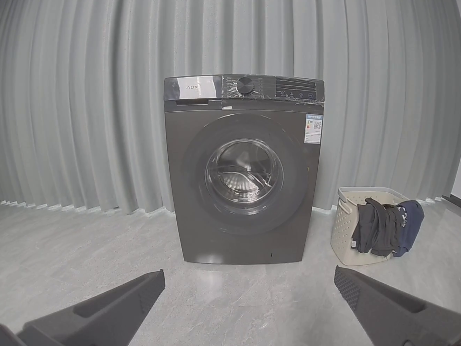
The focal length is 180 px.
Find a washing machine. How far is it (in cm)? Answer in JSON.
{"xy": [242, 135], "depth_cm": 61.8}
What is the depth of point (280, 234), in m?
0.78
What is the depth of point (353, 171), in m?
1.25
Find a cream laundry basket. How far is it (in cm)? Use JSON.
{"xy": [340, 240], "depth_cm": 84.8}
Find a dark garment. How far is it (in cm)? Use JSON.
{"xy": [408, 206], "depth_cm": 66.9}
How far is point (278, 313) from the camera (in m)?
0.60
